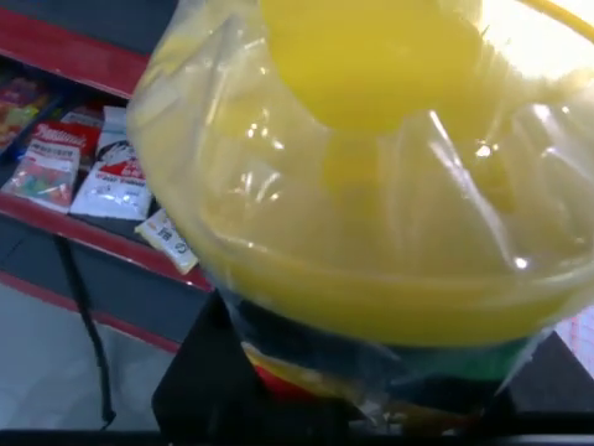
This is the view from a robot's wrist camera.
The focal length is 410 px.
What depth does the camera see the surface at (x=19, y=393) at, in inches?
41.7 in
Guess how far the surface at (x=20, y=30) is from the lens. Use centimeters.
38.0 cm
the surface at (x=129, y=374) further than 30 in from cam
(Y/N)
Y
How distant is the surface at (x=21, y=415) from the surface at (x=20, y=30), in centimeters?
100.8 cm
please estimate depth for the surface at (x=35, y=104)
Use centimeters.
84.2 cm
